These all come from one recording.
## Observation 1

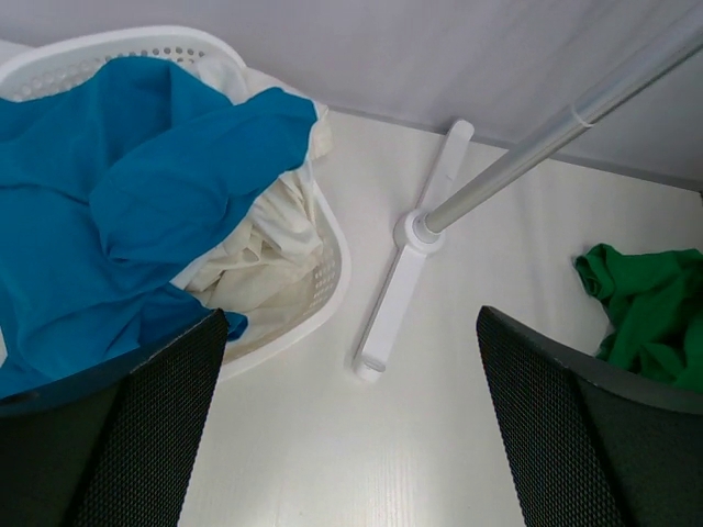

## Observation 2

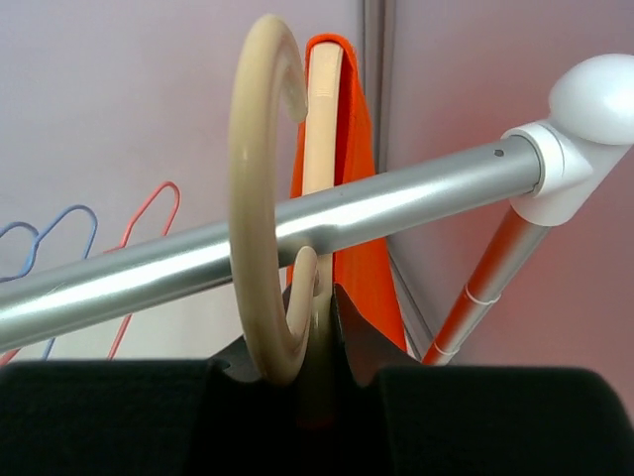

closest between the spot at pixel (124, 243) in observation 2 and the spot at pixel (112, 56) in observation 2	spot at pixel (112, 56) in observation 2
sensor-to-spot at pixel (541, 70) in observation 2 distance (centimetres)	26
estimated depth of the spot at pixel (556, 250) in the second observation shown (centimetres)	30
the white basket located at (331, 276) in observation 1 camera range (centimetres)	41
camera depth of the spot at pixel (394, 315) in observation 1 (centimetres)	46
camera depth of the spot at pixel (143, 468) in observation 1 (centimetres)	9
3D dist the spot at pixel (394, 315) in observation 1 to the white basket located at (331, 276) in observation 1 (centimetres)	9
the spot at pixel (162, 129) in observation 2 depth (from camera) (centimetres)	45
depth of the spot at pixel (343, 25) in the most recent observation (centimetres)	42
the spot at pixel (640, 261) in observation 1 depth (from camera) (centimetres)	55
